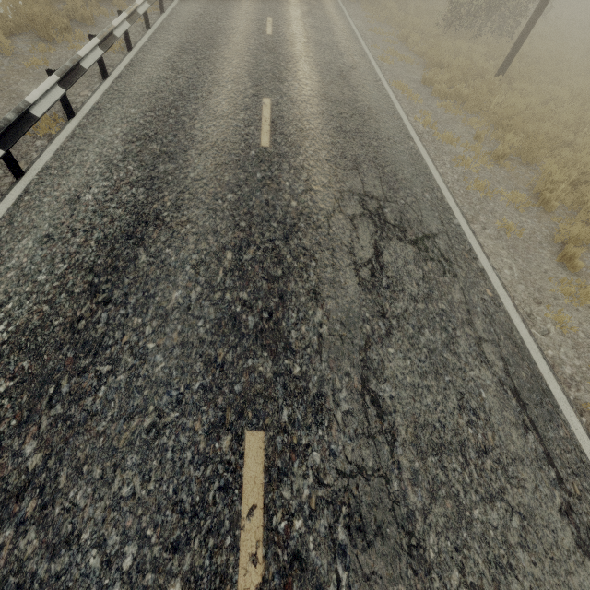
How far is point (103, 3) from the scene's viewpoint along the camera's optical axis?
10.7 meters

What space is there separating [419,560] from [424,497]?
1.47ft

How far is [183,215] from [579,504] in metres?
5.65

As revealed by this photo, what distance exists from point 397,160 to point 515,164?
357 cm

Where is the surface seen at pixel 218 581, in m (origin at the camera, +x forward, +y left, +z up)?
(2.15, 0.56, -2.09)

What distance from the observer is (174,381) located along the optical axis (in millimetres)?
2949

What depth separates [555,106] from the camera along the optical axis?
10.0 m

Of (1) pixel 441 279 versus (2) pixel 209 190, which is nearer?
(1) pixel 441 279

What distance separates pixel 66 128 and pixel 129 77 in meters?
2.57

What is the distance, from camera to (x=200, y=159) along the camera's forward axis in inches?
207

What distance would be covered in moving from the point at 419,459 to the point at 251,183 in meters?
4.53

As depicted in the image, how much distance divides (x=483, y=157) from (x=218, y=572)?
927 cm

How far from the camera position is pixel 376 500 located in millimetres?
2588

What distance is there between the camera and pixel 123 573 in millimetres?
2119

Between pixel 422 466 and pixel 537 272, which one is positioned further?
pixel 537 272

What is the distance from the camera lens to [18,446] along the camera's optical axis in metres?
2.50

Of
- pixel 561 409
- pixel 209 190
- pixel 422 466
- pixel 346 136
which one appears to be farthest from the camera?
pixel 346 136

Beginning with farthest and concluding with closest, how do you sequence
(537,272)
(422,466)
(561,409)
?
1. (537,272)
2. (561,409)
3. (422,466)

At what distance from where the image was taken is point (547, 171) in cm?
617

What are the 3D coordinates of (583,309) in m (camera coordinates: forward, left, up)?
(4.71, -4.60, -0.23)

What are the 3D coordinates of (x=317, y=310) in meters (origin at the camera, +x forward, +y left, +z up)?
(3.68, -0.28, -0.19)

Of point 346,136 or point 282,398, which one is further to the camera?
point 346,136

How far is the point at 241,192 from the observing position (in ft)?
15.9
